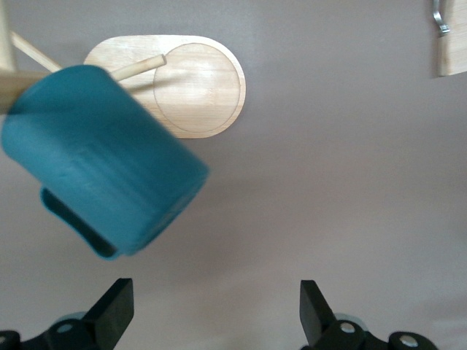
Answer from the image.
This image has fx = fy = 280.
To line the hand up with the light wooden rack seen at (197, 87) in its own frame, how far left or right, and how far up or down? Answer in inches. The gripper should go 1.7 inches to the left and 6.6 inches up.
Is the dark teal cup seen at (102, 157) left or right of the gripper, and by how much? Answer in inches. Around 2.3 inches to the left.
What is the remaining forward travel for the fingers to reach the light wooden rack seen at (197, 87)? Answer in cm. Around 24.3 centimeters forward.
